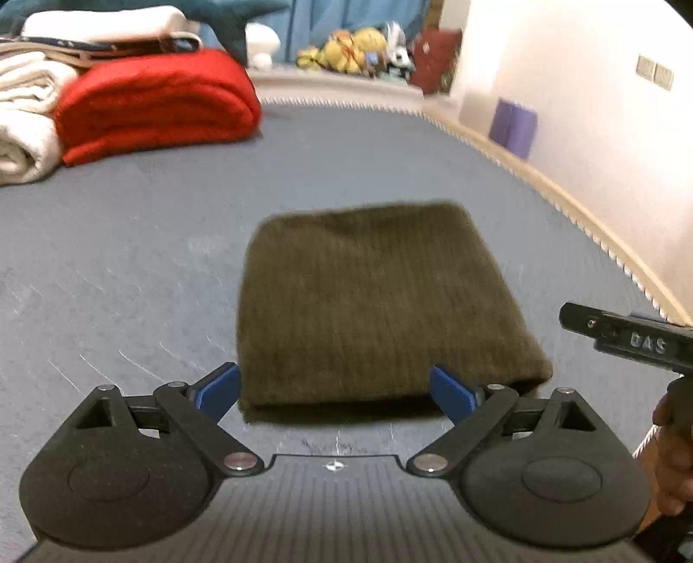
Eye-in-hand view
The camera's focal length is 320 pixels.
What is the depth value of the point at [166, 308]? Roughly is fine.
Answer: 33cm
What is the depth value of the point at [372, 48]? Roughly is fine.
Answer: 132cm
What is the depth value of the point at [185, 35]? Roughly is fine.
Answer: 65cm
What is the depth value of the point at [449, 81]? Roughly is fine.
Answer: 132cm
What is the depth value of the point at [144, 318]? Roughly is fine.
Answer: 31cm
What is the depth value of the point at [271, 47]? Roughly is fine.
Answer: 116cm
